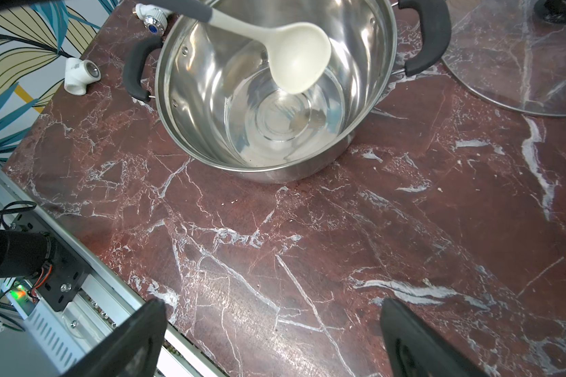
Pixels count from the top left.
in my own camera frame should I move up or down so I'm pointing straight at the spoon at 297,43 up
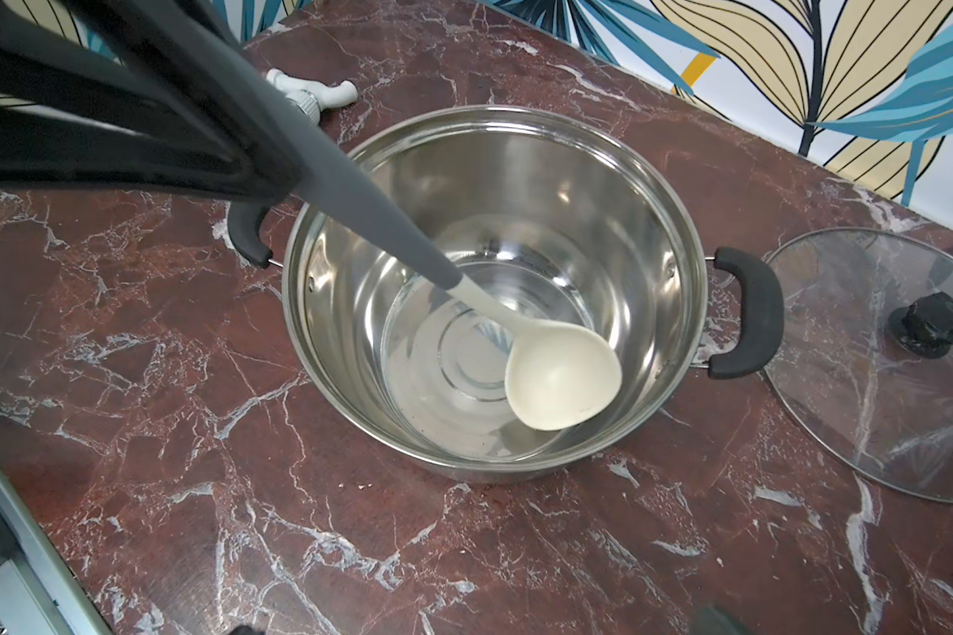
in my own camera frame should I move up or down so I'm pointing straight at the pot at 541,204 up
